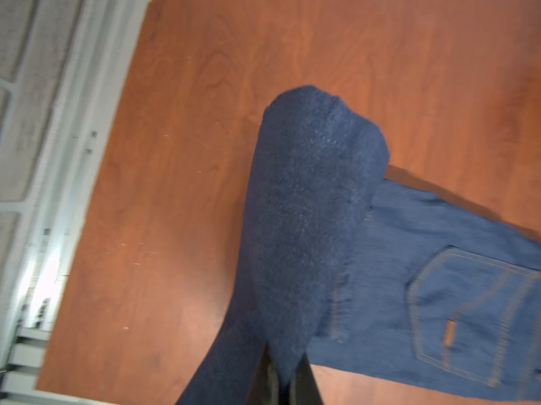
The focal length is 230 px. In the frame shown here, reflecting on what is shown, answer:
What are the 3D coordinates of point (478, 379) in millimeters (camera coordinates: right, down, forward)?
(289, 230, 290)

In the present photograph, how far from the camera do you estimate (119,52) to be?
0.924 ft

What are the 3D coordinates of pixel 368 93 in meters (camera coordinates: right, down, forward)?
(0.129, -0.133, 0.292)

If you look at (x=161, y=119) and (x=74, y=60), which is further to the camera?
(x=74, y=60)

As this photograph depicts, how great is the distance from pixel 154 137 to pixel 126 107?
4.2 cm

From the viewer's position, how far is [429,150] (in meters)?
0.30

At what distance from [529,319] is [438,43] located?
39.3 cm

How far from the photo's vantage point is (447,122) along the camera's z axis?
0.993ft

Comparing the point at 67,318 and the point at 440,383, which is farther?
the point at 440,383

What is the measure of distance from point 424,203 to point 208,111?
29.6 centimetres

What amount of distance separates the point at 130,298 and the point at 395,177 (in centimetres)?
35.0

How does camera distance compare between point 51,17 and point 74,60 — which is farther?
point 74,60

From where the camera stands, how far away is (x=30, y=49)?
0.822 feet

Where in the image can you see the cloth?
[315, 210]

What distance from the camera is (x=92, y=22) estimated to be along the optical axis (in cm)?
30.0

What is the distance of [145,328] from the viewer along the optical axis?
0.26 metres

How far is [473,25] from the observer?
30.8 centimetres

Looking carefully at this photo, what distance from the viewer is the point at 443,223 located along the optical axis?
0.961 ft
